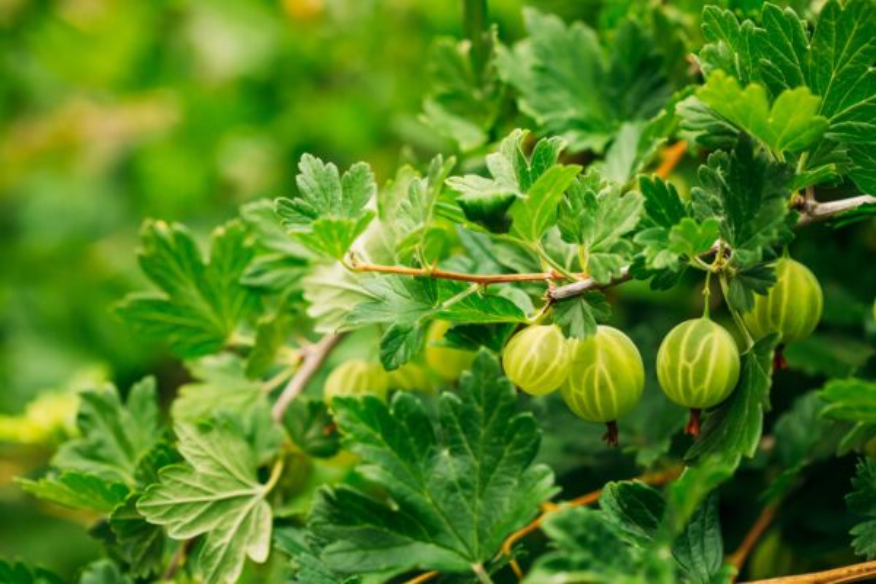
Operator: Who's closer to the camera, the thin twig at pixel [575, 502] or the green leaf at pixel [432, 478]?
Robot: green leaf
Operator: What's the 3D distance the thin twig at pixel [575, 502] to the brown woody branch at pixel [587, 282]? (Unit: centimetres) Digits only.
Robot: 6.5
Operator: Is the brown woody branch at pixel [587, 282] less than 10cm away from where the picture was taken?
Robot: no
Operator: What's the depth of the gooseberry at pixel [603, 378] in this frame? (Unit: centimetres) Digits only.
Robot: 26.6
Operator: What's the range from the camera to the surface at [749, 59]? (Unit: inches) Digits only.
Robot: 10.3
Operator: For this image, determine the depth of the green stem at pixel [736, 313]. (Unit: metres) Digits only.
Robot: 0.264
